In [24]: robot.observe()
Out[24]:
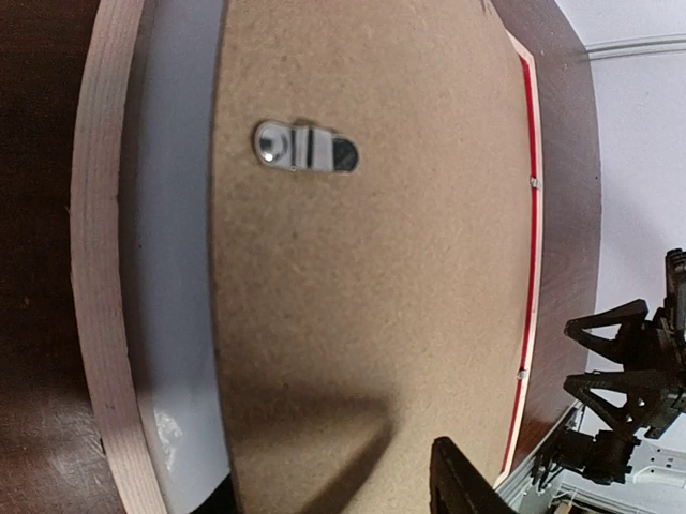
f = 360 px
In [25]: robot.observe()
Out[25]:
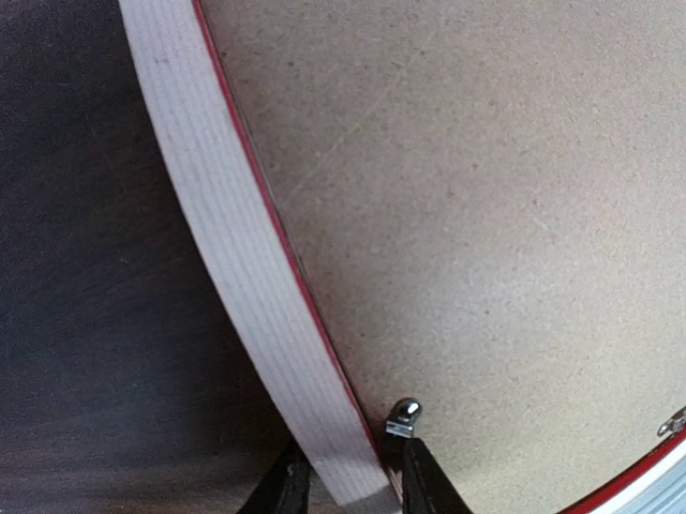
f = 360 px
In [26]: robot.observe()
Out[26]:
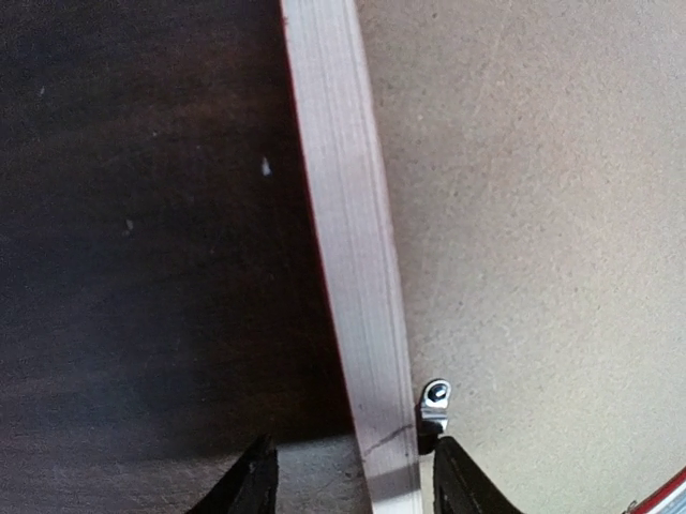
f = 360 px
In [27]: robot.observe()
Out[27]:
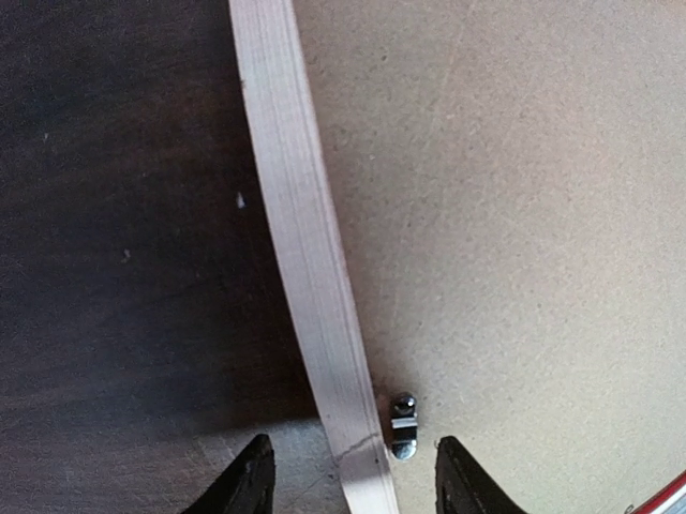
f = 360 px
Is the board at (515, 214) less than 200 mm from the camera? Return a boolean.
True
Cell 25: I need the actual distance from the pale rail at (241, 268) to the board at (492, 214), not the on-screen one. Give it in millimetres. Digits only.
57
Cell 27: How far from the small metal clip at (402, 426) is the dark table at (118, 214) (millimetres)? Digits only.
106
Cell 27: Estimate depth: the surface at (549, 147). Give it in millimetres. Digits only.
92
